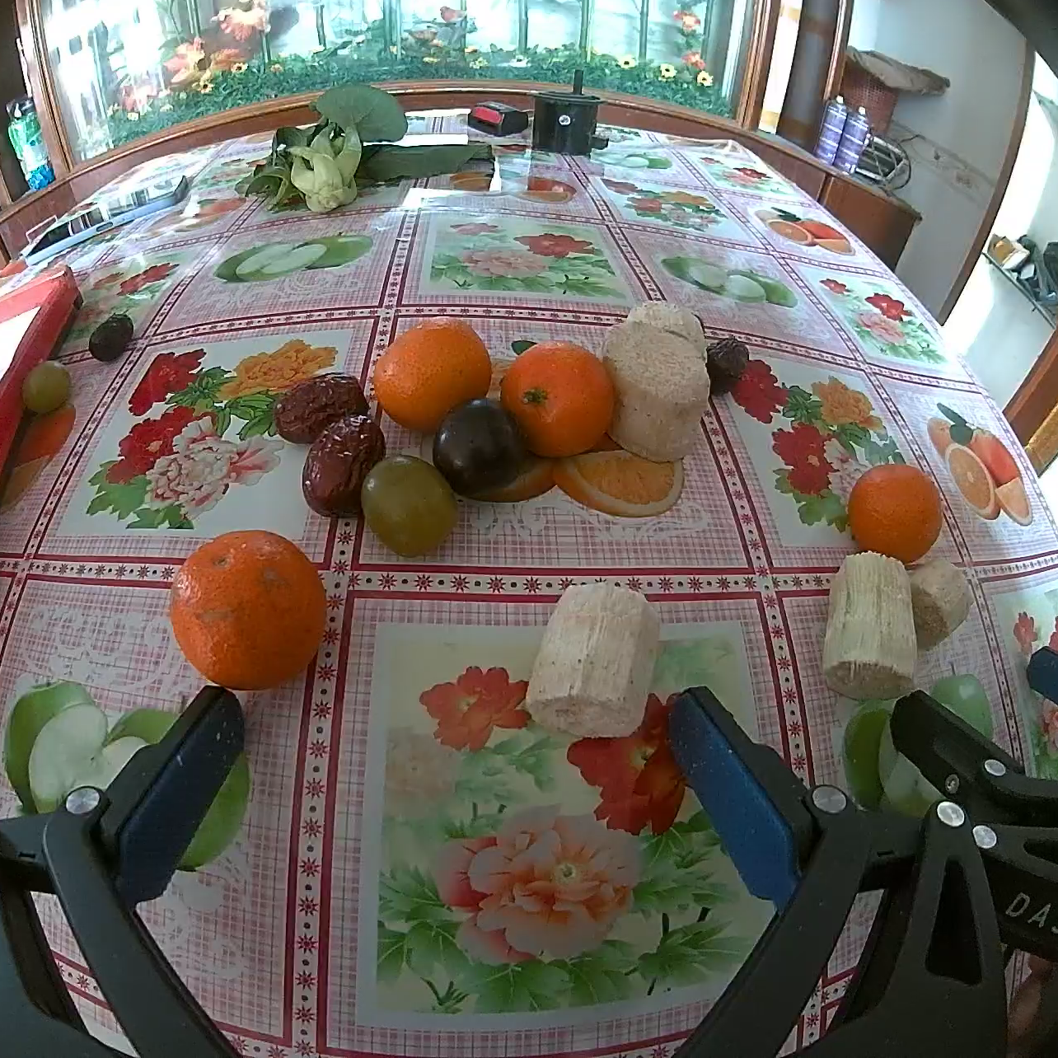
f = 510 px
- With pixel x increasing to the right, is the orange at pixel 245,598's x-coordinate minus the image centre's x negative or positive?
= negative
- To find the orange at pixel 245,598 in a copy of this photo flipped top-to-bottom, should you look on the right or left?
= left
